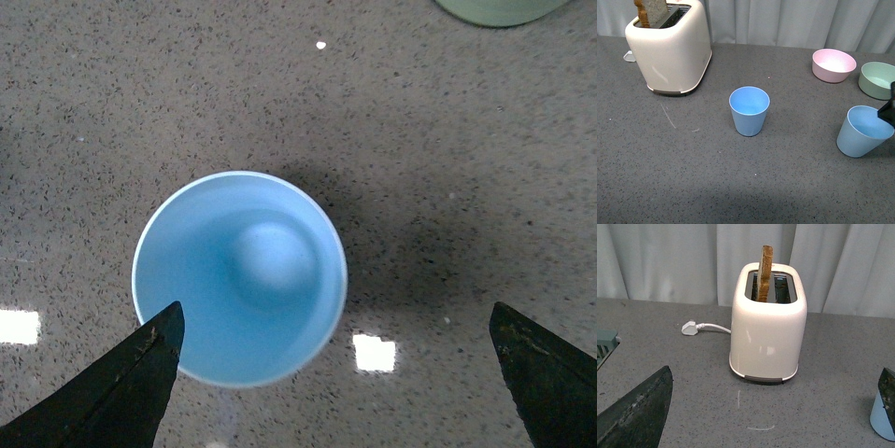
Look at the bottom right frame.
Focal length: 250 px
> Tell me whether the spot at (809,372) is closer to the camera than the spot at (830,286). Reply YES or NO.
YES
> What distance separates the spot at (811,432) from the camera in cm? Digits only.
39.5
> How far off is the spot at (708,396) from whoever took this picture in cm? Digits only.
44.6
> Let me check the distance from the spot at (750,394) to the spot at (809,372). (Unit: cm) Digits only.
13.9
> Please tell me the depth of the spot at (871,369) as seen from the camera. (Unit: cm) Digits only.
52.4
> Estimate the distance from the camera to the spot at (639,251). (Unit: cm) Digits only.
65.8
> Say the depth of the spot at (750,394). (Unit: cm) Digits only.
45.6
